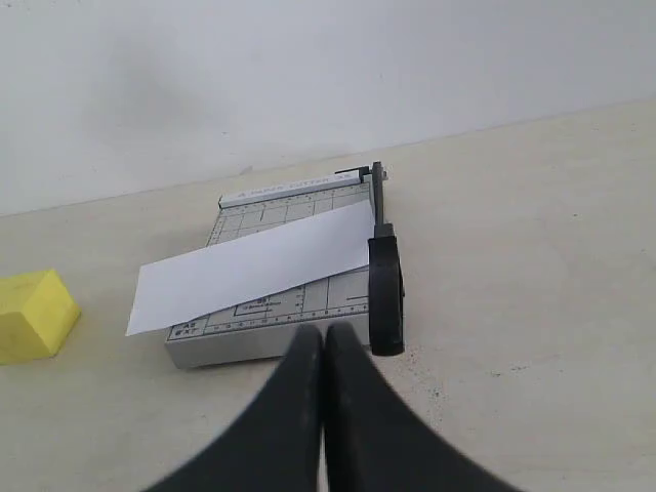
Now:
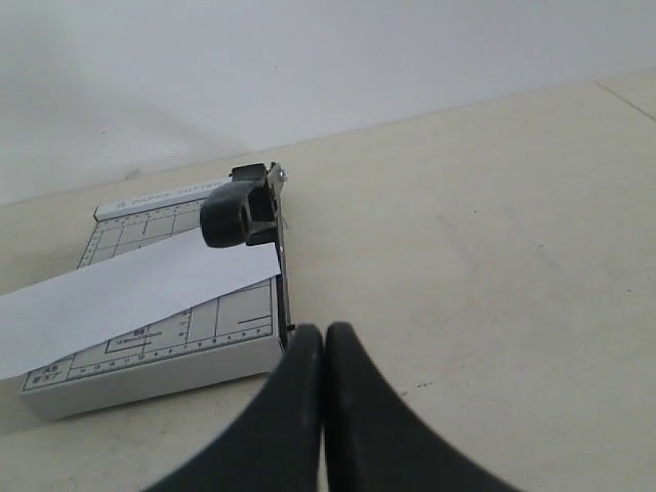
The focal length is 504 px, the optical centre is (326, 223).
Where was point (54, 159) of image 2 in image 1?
[184, 154]
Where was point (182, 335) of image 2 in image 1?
[298, 306]
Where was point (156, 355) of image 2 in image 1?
[276, 320]
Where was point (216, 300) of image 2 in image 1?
[326, 279]
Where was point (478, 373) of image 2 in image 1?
[571, 362]
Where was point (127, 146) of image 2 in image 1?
[245, 144]
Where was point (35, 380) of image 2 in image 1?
[177, 333]
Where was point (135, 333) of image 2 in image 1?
[258, 301]
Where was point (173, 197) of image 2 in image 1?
[287, 189]
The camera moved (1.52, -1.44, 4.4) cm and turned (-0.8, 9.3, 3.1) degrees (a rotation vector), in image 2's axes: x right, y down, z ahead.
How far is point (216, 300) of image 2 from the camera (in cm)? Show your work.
Match in image 1: (326, 279)
Lens distortion: small
Without the rotation = (326, 279) rotated by (0.8, -9.3, -3.1) degrees = (246, 275)
Disparity in x = 246 - 216 = 30 px
Pixels from centre = 246 - 326 = -80 px
Depth = (focal length × move right - pixels from centre × move ahead) / disparity = (504 × 1.52 - (-80) × 4.4) / 30 = (766.08 - (-352)) / 30 = 1118.08 / 30 = 37.3 cm
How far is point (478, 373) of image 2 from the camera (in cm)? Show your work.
Match in image 1: (571, 362)
Lens distortion: small
Without the rotation = (571, 362) rotated by (0.8, -9.3, -3.1) degrees = (482, 336)
Disparity in y = 336 - 373 = -37 px
Pixels from centre = 336 - 223 = 113 px
Depth = (focal length × move down - pixels from centre × move ahead) / disparity = (504 × (-1.44) - 113 × 4.4) / (-37) = (-725.76 - 497.2) / (-37) = -1222.96 / (-37) = 33.1 cm
